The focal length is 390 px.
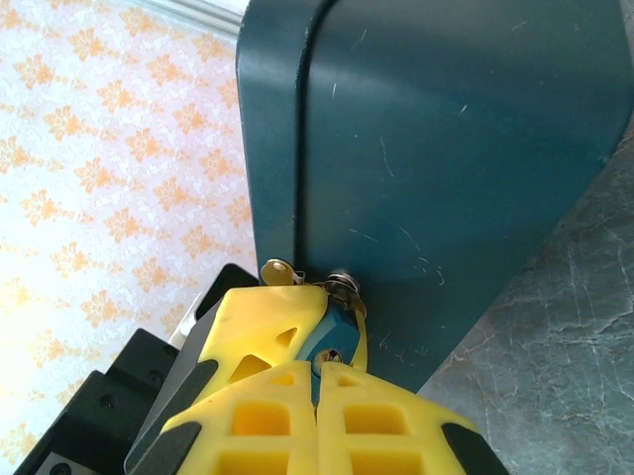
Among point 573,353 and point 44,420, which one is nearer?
point 573,353

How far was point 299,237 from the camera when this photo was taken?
0.366 ft

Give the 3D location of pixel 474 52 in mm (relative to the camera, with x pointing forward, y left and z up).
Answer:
(66, -26, 31)

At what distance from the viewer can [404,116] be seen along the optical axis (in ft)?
0.236

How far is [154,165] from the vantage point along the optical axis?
2.200 ft

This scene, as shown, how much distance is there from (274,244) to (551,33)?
0.083 meters

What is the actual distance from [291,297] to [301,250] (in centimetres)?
1.5

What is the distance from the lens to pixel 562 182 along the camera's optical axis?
70 millimetres

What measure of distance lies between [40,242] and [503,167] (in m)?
0.720

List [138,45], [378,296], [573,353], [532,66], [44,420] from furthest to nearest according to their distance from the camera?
[138,45] → [44,420] → [573,353] → [378,296] → [532,66]

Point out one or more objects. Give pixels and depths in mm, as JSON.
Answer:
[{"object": "blue-headed key", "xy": [335, 332], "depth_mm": 104}, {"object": "spare brass key", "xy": [278, 271], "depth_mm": 126}, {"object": "silver keyhole", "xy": [340, 276], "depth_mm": 118}]

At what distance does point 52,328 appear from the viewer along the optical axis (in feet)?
1.992

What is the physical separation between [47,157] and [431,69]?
725 millimetres

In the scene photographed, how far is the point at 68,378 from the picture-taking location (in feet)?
2.000

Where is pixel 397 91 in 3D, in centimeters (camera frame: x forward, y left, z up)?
(6.9, -1.4, 2.6)

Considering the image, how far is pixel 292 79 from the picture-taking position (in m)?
0.073

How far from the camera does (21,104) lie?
61.3 cm
